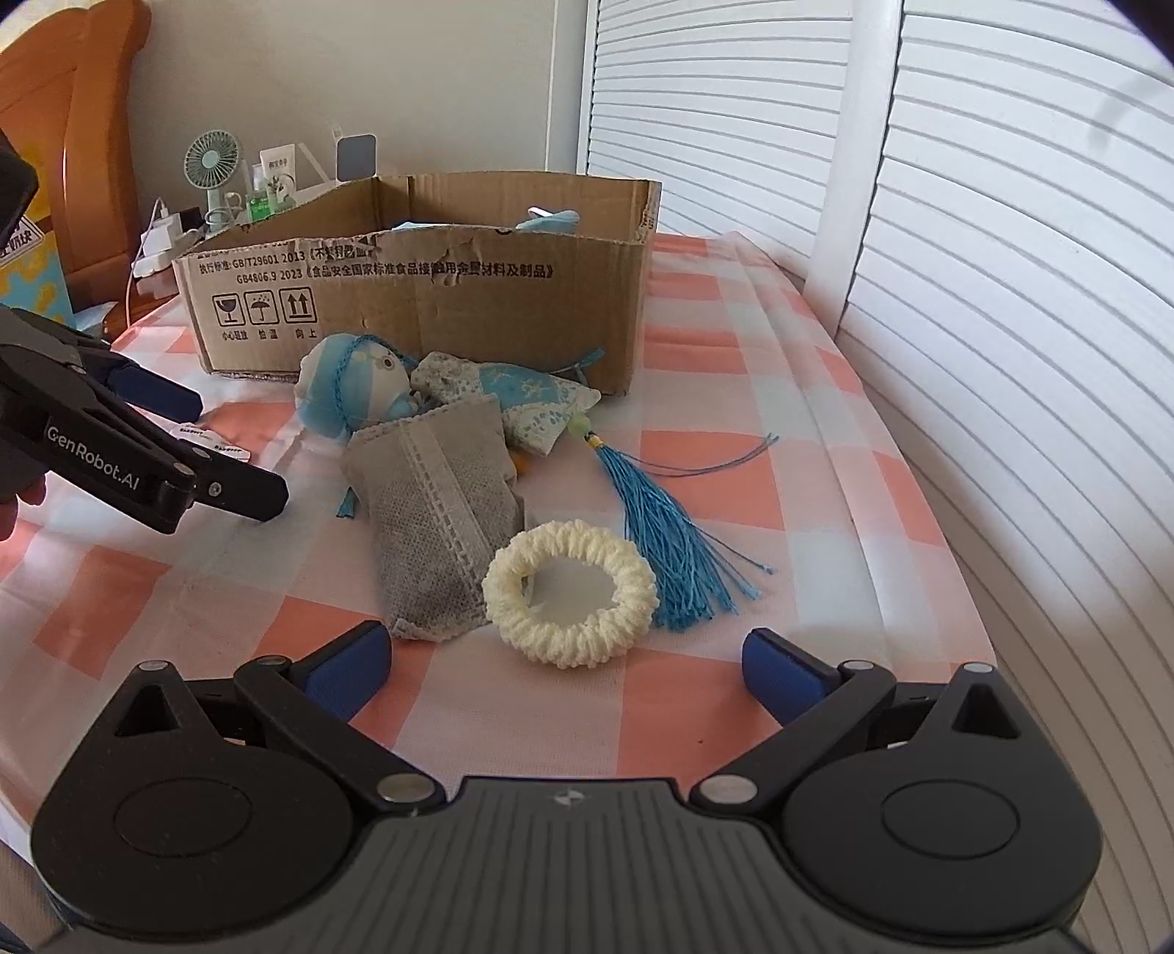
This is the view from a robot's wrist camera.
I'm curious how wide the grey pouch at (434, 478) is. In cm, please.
5.0 cm
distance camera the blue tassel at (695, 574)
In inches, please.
6.6 in
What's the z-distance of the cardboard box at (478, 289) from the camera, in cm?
22.0 cm
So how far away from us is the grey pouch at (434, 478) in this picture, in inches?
6.9 in
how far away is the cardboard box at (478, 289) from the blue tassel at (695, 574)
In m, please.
0.148 m
